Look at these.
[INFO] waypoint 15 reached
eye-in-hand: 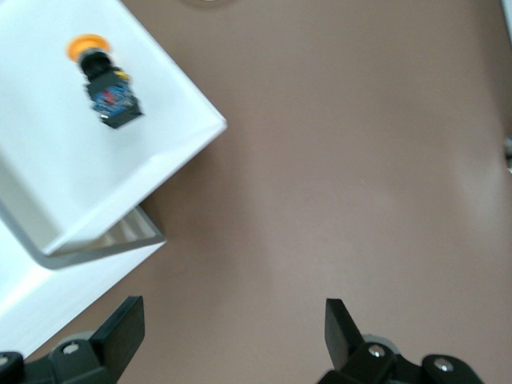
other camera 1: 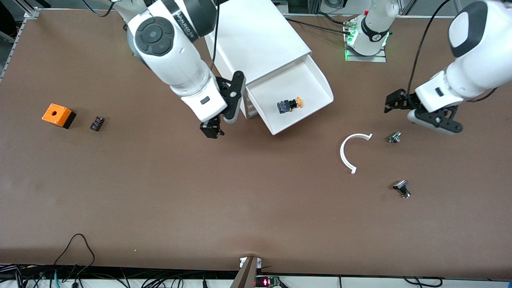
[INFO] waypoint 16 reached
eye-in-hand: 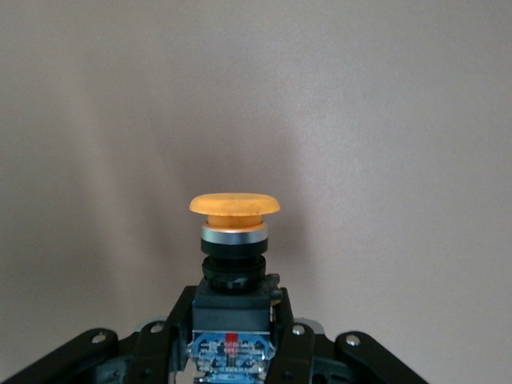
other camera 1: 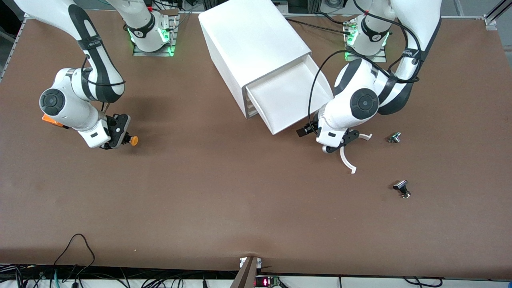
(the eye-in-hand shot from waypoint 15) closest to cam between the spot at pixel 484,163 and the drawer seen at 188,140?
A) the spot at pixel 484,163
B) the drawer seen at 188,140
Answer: B
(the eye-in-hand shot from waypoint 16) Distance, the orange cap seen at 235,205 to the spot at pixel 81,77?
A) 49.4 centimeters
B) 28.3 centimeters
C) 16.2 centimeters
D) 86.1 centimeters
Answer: C
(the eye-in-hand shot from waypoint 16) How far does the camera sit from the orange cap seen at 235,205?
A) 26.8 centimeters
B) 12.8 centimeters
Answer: B
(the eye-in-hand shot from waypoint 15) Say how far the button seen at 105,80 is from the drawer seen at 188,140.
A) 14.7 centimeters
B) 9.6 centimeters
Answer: B
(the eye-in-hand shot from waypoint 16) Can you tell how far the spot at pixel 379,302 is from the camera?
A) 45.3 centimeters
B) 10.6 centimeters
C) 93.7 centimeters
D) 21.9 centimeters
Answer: D
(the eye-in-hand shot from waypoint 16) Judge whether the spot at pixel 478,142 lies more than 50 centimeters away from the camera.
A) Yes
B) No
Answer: B
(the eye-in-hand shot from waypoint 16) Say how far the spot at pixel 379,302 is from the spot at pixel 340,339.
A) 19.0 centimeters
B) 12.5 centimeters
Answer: B
